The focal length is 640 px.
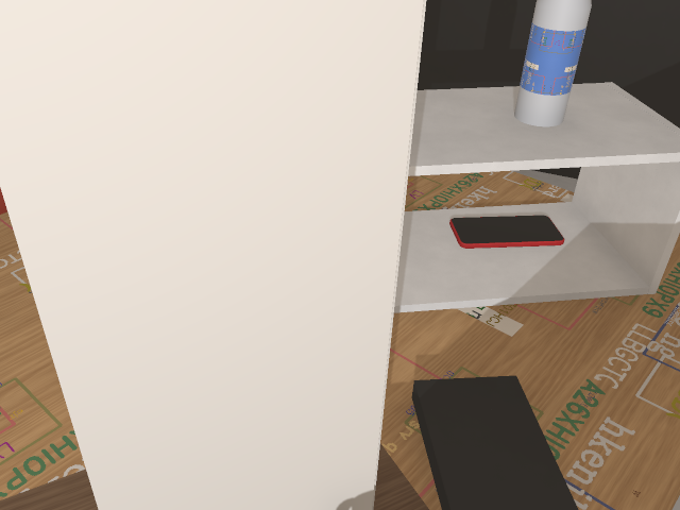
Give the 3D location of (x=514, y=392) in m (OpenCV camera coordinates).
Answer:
(0.181, 0.143, 0.680)

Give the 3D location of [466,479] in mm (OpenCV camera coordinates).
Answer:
(115, 203, 589)

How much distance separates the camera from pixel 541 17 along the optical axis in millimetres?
745

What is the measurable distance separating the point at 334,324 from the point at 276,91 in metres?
0.157

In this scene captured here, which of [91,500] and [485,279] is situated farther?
[485,279]

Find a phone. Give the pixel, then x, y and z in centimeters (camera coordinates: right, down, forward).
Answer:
(506, 232), at (24.2, -3.3, 95.3)

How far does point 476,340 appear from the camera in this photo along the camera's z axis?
786 millimetres

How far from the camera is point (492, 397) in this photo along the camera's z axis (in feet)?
2.206

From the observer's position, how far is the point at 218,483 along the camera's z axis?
1.532 feet

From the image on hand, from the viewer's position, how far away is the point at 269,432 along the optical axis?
1.471 ft

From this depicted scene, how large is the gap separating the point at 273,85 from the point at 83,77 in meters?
0.087

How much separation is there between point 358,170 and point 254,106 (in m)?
0.068

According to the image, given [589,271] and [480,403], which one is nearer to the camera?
[480,403]

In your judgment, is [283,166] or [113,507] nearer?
[283,166]

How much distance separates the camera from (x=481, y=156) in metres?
0.730

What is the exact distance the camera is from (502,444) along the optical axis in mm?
624

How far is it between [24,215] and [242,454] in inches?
9.12

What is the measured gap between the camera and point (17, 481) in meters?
0.596
